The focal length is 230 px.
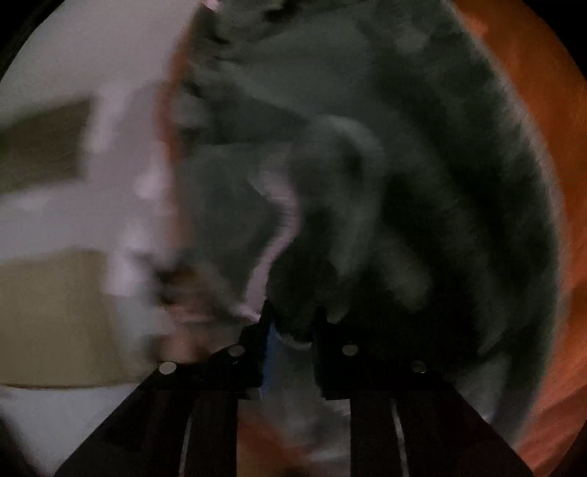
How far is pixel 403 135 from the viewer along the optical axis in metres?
0.095

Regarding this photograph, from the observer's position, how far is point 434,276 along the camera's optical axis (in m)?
0.093

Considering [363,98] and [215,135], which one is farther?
[215,135]

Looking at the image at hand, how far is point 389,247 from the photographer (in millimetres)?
110

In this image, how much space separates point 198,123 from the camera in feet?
0.908

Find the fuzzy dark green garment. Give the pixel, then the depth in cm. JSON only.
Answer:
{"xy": [385, 165], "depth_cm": 10.6}

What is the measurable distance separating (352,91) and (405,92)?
0.037m

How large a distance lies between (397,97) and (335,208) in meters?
0.075

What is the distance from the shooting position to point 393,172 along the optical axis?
10.3cm

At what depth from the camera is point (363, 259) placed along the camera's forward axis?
0.120 m

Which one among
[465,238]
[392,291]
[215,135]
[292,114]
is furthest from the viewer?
[215,135]

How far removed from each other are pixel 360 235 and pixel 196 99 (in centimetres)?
32.3

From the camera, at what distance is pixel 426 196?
0.092 metres

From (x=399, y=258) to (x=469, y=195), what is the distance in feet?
0.158

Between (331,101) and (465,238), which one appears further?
(331,101)

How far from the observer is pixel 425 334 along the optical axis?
9.5cm

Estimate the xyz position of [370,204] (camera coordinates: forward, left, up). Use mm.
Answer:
(114, -41, 23)

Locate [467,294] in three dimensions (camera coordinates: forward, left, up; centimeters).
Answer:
(8.0, -8.1, -2.2)
